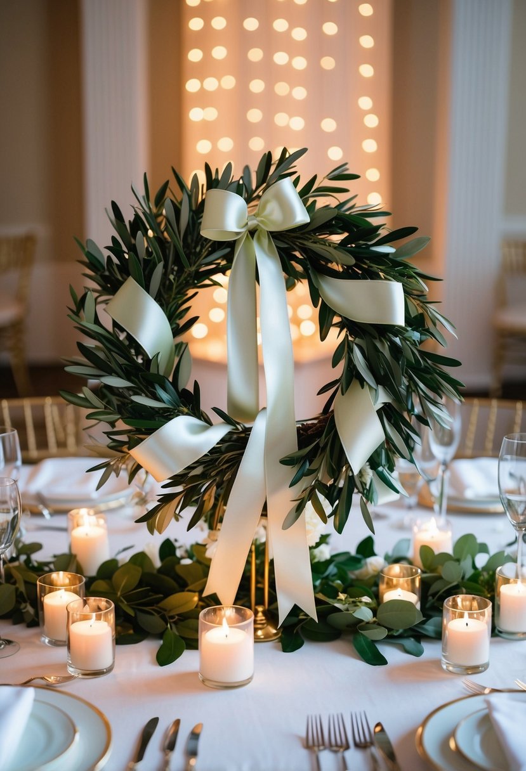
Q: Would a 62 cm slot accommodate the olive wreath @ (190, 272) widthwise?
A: yes
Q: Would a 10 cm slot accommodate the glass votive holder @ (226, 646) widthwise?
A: yes
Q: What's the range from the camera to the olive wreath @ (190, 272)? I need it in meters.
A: Somewhere near 1.628 m.
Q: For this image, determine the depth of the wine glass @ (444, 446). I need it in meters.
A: Maybe 2.013 m.
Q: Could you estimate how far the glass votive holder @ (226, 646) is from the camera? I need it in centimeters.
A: It's about 144.8 cm away.
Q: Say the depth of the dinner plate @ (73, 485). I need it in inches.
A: Roughly 81.6 in.
